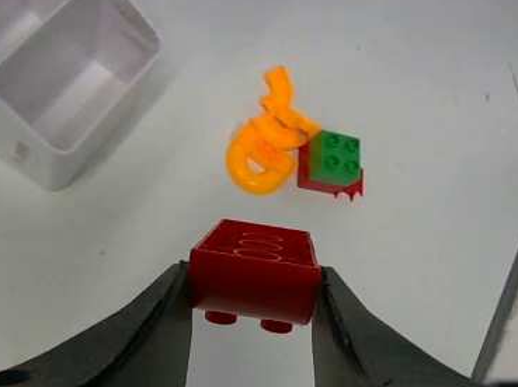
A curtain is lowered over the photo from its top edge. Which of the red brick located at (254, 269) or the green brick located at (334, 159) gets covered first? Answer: The green brick
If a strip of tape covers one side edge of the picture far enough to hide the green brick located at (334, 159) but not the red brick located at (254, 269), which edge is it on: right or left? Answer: Right
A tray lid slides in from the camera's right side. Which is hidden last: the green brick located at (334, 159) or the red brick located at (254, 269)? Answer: The red brick
